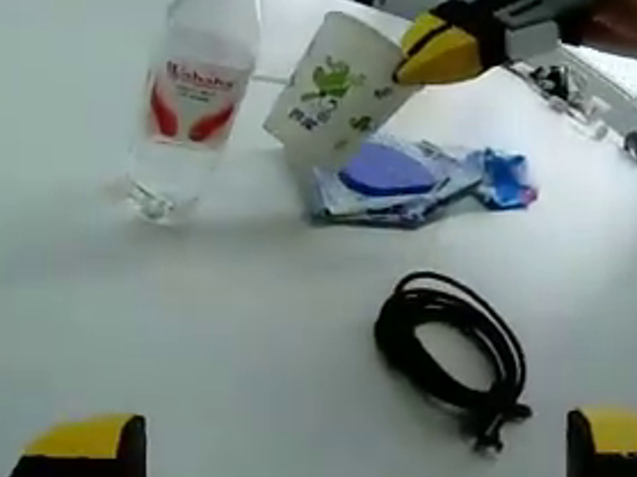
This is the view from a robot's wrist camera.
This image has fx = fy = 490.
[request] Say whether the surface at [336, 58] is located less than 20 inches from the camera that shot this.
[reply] yes
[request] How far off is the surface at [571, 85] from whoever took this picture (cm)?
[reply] 157.0 centimetres
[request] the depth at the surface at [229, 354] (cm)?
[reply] 23.8 centimetres
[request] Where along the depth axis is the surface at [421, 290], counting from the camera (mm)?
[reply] 328 millimetres
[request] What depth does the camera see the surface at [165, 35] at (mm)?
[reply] 221 millimetres
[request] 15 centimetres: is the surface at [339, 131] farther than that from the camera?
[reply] yes
